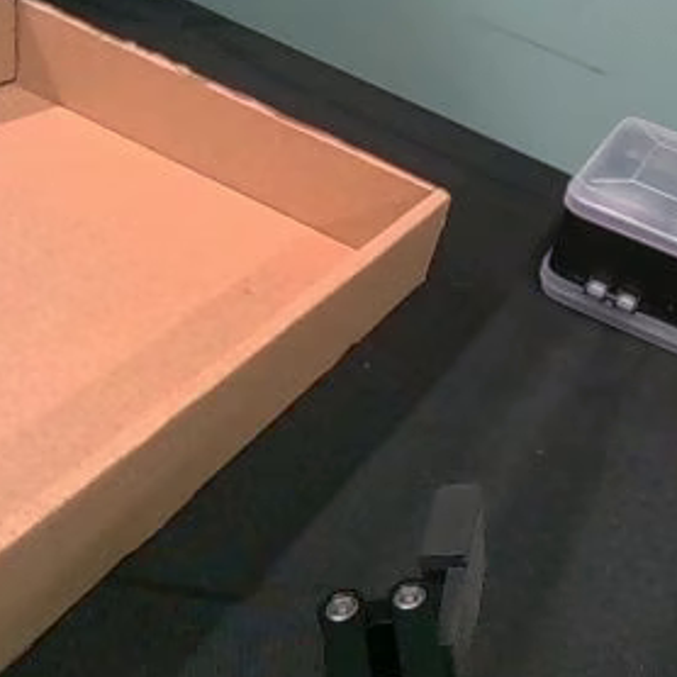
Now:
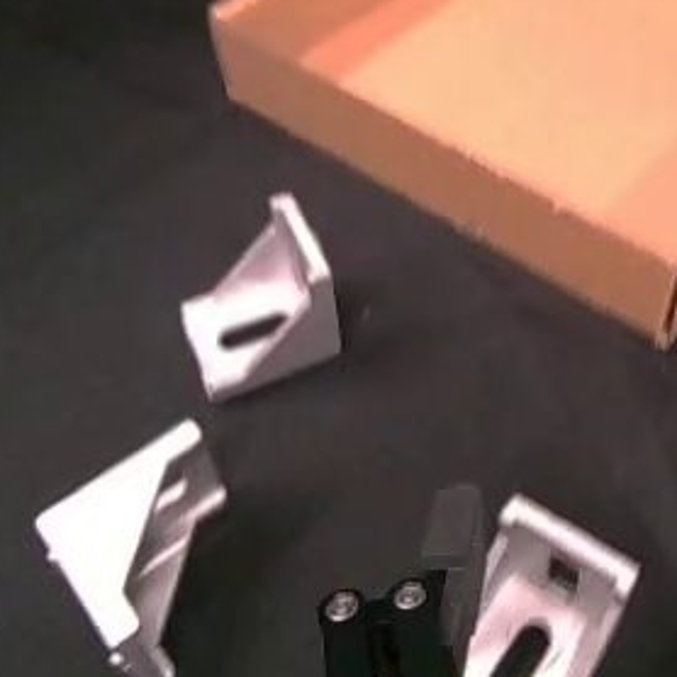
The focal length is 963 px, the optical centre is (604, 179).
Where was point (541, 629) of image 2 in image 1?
out of view
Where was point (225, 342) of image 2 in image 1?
out of view
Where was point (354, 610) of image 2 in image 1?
on the gripper
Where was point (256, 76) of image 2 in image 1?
out of view
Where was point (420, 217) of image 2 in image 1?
out of view
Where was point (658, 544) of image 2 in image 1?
out of view
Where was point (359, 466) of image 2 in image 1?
out of view
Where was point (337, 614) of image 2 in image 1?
on the gripper
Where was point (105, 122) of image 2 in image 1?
out of view
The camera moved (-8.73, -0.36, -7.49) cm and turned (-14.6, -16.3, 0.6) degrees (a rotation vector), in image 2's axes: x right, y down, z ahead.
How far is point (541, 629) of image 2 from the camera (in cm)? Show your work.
In image 1: out of view, so can't triangulate
Estimated depth ≈ 23.9 cm
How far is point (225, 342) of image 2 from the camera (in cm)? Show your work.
In image 1: out of view, so can't triangulate
Estimated depth ≈ 29.3 cm
